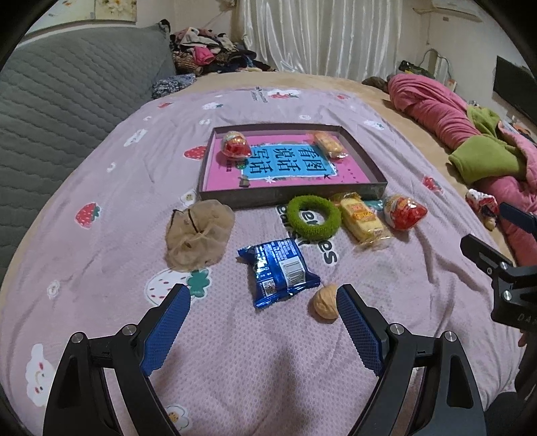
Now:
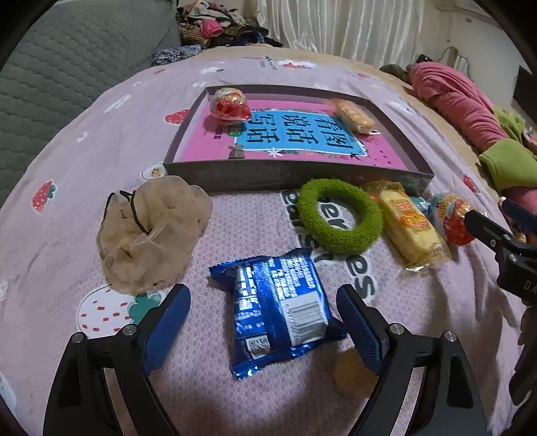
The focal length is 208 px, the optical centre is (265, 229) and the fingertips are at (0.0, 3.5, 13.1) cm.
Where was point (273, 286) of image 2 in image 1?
[274, 255]
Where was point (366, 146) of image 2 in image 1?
[337, 167]
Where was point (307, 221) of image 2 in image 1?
[293, 223]
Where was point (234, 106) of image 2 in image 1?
[239, 147]
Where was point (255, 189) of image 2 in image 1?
[259, 206]
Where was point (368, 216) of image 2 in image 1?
[331, 216]
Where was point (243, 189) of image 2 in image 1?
[250, 206]
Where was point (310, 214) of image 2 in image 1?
[295, 219]
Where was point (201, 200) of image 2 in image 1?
[230, 213]
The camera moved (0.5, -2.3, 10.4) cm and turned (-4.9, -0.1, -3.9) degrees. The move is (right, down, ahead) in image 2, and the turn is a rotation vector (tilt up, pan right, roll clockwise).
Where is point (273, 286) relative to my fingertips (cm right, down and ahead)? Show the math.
In image 1: (274, 255)
Lens distortion: small
Corrected for the turn = (274, 255) rotated by (4.9, 0.1, 3.9) degrees = (273, 238)
Parallax in y = 238 - 286 = -48 px
Pixels from centre = 238 - 229 = 9 px
Depth = (focal length * move down - pixels from centre * move ahead) / parallax = (208 * (-2.3) - 9 * 10.4) / (-48) = (-478.4 - 93.6) / (-48) = -572 / (-48) = 11.9 cm
Right of the camera = (x - centre x) * depth / focal length = (273 - 265) * 11.9 / 208 = 0.5 cm
Down from the camera = (y - centre y) * depth / focal length = (286 - 229) * 11.9 / 208 = 3.3 cm
From the fingertips = (right, down, depth) - fingertips = (0.5, 3.3, 11.9) - (0.0, 3.5, 13.1) = (0.5, -0.2, -1.2) cm
If I closed now, would that point be between the fingertips? yes
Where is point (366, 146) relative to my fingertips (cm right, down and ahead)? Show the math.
In image 1: (337, 167)
Lens distortion: too large to triangulate
Estimated depth: about 24.8 cm
Right of the camera: about 14.1 cm
Down from the camera: about -11.7 cm
From the fingertips = (right, down, depth) - fingertips = (14.1, -11.7, 24.8) - (0.0, 3.5, 13.1) = (14.1, -15.2, 11.7) cm
If I closed now, would that point be between the fingertips? no
